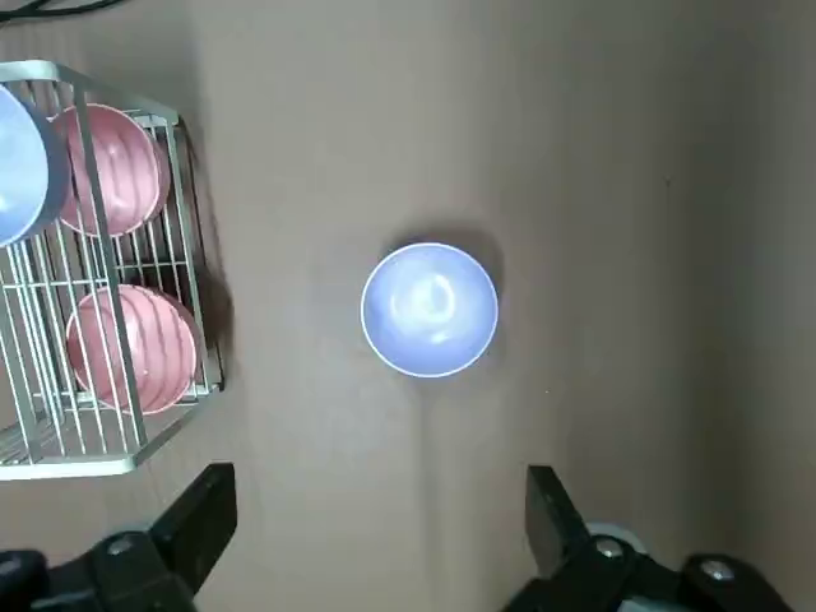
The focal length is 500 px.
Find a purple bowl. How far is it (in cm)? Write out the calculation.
Position in the image: (430, 310)
Opposite edges: (361, 310), (499, 310)
Size in the image = 499 - 361 = 138 px
True size ≈ 13.7 cm
Distance = focal length · true size / size in the image = 500 · 13.7 / 138 = 49.6 cm
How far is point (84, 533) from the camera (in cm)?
60.8
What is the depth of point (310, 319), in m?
0.551
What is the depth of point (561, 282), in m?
0.535
